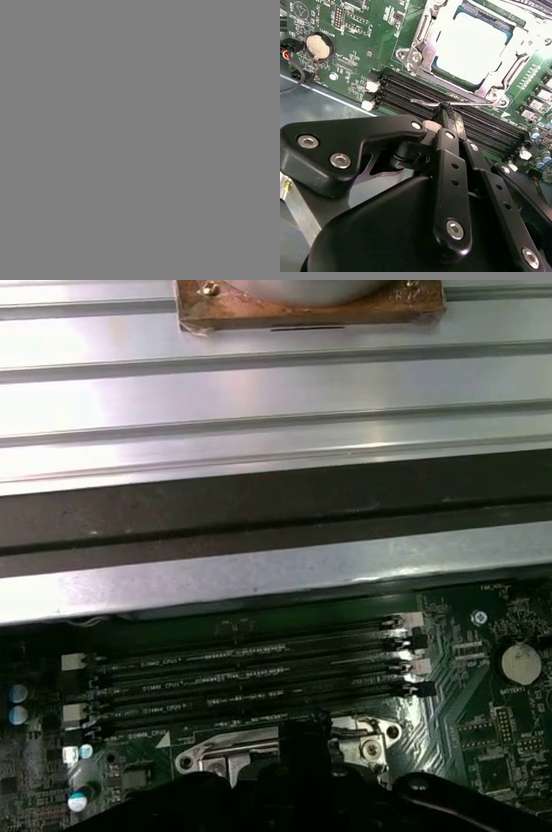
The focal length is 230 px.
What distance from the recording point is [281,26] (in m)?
0.20

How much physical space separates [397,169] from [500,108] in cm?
12.3

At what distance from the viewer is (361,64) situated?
0.650 feet

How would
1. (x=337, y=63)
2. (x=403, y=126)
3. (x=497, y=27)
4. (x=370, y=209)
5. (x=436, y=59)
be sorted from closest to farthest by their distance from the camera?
1. (x=370, y=209)
2. (x=403, y=126)
3. (x=497, y=27)
4. (x=436, y=59)
5. (x=337, y=63)

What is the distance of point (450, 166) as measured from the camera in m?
0.09

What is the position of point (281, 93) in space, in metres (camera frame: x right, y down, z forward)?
(-0.111, -0.035, 0.193)

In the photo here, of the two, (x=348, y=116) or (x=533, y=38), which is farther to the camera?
(x=348, y=116)

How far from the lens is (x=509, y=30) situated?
150 mm

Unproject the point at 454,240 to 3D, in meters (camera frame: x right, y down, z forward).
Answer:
(0.011, 0.029, 0.061)

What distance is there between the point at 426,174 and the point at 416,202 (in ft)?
0.07

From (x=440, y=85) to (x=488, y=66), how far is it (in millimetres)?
43

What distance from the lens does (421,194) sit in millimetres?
83

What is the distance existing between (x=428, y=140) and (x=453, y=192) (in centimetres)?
4.4

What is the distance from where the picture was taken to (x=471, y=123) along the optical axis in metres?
0.21

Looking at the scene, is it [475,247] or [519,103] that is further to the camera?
[519,103]

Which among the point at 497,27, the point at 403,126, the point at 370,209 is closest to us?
the point at 370,209

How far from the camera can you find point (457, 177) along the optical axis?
8.7 cm

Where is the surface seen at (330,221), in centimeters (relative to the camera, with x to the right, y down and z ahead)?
(-2.3, 2.3, 6.2)

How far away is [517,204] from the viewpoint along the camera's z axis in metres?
0.10

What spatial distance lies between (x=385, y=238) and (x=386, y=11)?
0.525 ft

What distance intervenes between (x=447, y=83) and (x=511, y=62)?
0.05 m

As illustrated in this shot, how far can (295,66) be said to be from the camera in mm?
196
